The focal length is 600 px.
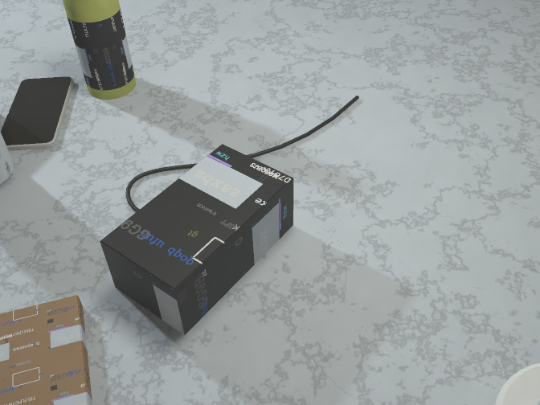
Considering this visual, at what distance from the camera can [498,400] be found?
0.451 meters

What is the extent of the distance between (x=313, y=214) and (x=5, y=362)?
0.328 meters

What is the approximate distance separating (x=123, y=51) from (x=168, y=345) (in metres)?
0.419

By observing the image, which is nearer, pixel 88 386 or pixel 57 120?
pixel 88 386

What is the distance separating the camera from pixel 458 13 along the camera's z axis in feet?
3.126

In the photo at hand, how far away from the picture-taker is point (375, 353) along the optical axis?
20.43 inches

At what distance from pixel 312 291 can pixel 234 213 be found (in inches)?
4.20

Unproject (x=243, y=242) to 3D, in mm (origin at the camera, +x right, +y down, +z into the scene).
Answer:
(-25, 37, 553)

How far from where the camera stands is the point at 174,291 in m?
0.491

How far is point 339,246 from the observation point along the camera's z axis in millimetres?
608

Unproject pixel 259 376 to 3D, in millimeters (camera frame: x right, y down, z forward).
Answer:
(-9, 148, 506)

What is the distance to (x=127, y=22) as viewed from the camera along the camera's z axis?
0.960m

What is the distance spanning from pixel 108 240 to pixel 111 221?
11.7 cm

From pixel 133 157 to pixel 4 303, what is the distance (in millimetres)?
231

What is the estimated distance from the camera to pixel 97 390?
1.642ft

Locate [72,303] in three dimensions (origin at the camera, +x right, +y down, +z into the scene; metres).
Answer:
(-0.180, 0.092, 0.544)

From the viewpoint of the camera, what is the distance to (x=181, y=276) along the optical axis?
0.498m

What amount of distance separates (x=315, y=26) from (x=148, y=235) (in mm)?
534

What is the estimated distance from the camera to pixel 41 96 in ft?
2.627
